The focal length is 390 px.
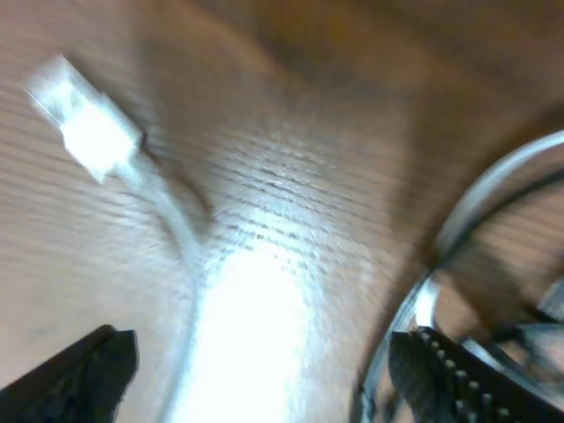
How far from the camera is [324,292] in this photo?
0.127 meters

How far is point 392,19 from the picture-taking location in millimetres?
91

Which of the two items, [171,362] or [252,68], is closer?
[252,68]

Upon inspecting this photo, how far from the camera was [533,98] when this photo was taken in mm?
100

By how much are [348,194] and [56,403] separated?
0.083m

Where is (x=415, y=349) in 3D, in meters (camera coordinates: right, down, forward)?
(0.032, 0.033, 0.095)

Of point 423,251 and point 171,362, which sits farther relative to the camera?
point 171,362

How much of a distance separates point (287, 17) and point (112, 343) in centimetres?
8.7

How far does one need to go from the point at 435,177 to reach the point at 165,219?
78 mm

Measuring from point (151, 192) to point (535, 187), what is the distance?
0.357 ft

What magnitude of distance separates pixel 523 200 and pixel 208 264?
95 mm

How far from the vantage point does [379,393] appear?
149 mm

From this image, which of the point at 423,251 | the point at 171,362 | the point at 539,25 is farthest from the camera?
the point at 171,362

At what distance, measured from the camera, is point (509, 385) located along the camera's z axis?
0.218 feet

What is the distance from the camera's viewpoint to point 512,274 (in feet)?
0.407

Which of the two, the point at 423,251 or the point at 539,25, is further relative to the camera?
the point at 423,251

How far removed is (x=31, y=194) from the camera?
0.110 metres

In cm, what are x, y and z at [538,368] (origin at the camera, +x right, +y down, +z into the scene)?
(9.3, 5.7, 14.3)

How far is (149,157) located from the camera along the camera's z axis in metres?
0.106

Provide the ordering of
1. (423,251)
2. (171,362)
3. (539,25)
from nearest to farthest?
(539,25) < (423,251) < (171,362)

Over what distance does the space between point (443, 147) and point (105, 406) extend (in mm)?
105

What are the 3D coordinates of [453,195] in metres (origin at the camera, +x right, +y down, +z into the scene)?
(0.048, -0.005, 0.112)

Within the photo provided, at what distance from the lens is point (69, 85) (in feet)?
0.317
